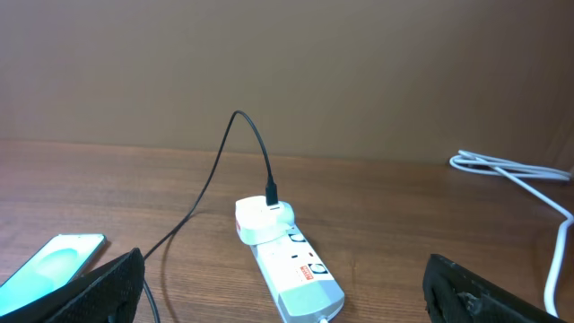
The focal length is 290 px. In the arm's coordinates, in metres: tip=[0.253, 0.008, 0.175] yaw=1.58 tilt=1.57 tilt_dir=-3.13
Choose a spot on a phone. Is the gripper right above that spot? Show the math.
Phone: at (65, 256)
Spot straight below the gripper: below the image
Offset right in the image ≈ -0.253 m
Offset up in the image ≈ 0.187 m
Image right, in the arm's axes = (cos(yaw), sin(yaw)) = (cos(1.58), sin(1.58)) = (-0.009, 1.000)
Image up, in the arm's axes = (-sin(yaw), cos(yaw)) = (-1.000, -0.009)
Move = offset right × image right + offset up × image up = -0.253 × (-0.009, 1.000) + 0.187 × (-1.000, -0.009) = (-0.185, -0.255) m
Target = tip + move = (0.253, 0.008) + (-0.185, -0.255) = (0.068, -0.247) m
Length of the move = √((-0.185)² + (-0.255)²) = 0.315 m
Lined up (within 0.02 m)? 0.315 ≥ 0.02, so no
